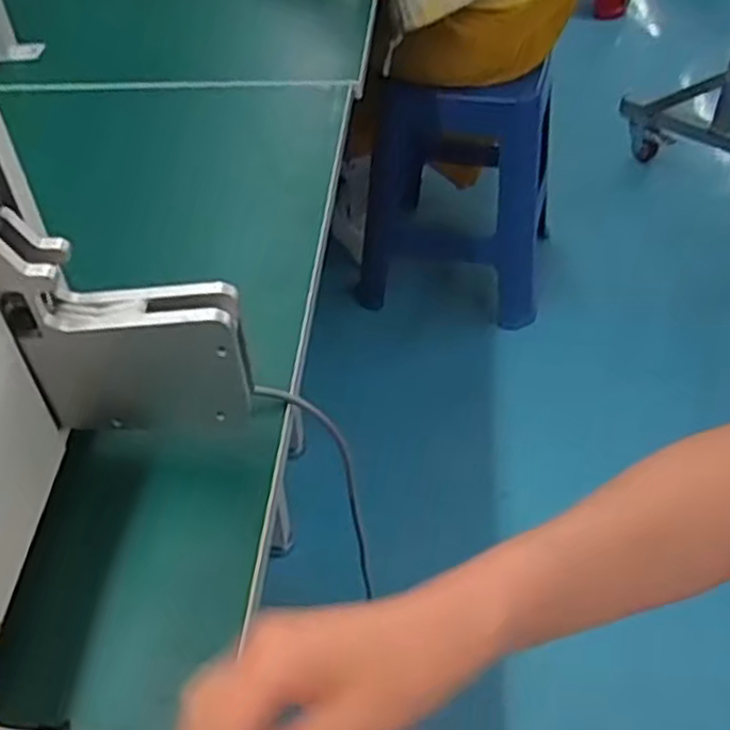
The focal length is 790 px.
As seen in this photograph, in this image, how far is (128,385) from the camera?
0.45 metres

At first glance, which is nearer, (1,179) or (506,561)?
(506,561)

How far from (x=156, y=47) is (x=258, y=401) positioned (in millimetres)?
807

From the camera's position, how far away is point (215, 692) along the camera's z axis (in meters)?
0.30

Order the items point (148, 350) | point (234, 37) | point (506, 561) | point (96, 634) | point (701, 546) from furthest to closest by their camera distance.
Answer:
point (234, 37) > point (96, 634) > point (148, 350) > point (701, 546) > point (506, 561)

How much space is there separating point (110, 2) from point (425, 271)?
0.73 meters

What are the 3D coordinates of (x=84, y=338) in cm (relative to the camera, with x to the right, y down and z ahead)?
(-15.1, -1.4, 42.0)

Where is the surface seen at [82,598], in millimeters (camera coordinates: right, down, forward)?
(-222, 183, 609)

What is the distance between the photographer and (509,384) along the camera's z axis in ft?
5.22

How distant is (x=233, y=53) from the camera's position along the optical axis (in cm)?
111.8

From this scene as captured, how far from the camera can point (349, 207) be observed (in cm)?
162.7

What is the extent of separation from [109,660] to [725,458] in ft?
1.58

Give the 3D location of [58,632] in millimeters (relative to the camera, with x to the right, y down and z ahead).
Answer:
(-241, 210, 607)

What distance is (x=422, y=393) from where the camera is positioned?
151.1 cm

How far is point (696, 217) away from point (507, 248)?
608mm

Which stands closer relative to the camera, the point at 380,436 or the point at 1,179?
the point at 1,179

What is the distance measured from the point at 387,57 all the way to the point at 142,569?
0.94m

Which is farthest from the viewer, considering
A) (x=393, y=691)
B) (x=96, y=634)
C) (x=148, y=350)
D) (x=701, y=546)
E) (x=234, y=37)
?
(x=234, y=37)

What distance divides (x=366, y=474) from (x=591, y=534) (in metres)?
1.18

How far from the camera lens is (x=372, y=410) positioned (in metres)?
1.48

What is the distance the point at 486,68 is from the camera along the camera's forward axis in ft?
4.34

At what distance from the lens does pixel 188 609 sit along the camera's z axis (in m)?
0.63

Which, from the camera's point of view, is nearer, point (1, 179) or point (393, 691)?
point (393, 691)
